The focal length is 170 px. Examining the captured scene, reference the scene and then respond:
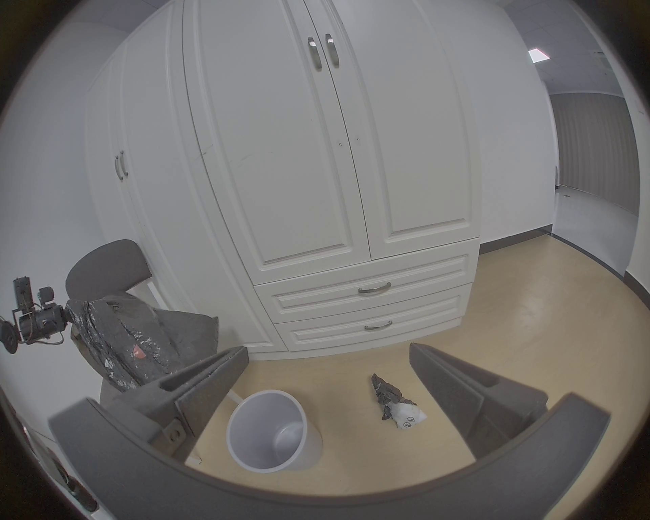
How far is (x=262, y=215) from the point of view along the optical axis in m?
0.469

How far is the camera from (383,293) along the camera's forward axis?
573 millimetres

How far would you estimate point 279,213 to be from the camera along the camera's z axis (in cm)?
46.7

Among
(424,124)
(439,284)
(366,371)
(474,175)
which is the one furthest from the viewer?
(366,371)

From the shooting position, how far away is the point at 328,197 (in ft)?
1.468

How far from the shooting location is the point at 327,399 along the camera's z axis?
0.562 metres

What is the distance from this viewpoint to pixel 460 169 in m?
0.390

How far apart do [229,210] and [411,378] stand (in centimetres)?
85.5

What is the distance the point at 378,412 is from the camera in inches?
18.68

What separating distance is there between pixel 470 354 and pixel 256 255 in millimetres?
899

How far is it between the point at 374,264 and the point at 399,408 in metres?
0.464

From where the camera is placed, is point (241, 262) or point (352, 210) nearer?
point (352, 210)

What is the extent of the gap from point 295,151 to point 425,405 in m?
0.876

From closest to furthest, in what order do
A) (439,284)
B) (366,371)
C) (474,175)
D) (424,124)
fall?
(424,124), (474,175), (439,284), (366,371)

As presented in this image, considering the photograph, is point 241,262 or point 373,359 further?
point 373,359

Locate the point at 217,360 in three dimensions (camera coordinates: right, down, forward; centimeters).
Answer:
(-5.0, 4.6, 6.6)

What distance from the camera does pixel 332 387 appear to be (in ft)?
1.992

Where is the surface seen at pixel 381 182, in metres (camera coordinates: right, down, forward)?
(0.148, -0.206, 0.424)

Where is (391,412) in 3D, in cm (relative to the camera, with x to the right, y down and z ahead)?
(21.2, 48.2, 43.1)

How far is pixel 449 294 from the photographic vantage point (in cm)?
57.3

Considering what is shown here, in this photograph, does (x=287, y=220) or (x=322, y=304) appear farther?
(x=322, y=304)

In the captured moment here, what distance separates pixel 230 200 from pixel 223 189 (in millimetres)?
40

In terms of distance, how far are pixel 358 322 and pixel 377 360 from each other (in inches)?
8.50
